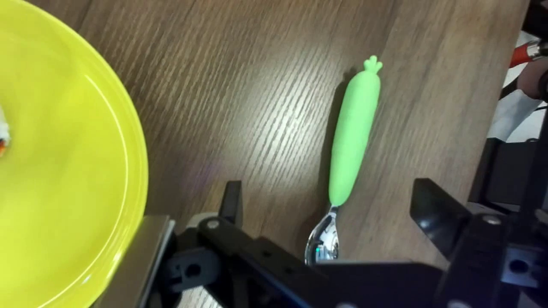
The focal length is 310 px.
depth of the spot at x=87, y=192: 17.4 centimeters.
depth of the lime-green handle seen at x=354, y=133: 20.7 centimeters.
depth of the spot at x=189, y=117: 19.1 centimeters.
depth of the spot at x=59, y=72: 16.7 centimeters.
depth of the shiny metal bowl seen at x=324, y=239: 20.7 centimeters.
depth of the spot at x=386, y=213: 22.4 centimeters.
